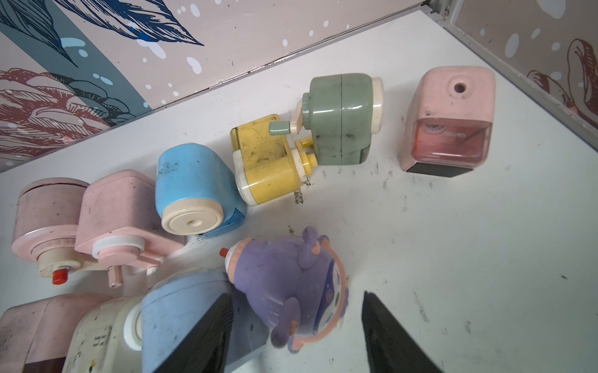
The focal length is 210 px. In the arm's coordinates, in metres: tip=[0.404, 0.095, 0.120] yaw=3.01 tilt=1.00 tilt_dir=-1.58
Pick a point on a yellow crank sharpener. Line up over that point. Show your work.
Yellow crank sharpener: at (272, 167)
Spot straight below the gripper: (307, 306)
Gap right in the picture ≈ -0.037 m
Gap up in the picture ≈ 0.113 m
Picture right, in the arm's axes = (cos(yaw), sin(yaw)) = (cos(3.01), sin(3.01)) = (-0.991, 0.131)
Picture up, in the arm's axes = (-sin(yaw), cos(yaw)) = (-0.131, -0.991)
Move = gap right × picture right + gap up × picture up = -0.037 × (-0.991, 0.131) + 0.113 × (-0.131, -0.991) = (0.022, -0.117) m
Target = tip + move = (0.404, 0.095) + (0.022, -0.117) = (0.426, -0.022) m
Length of the move = √(0.022² + (-0.117)²) = 0.119 m
Lined up to begin with (within 0.02 m)? 0.119 ≥ 0.02, so no
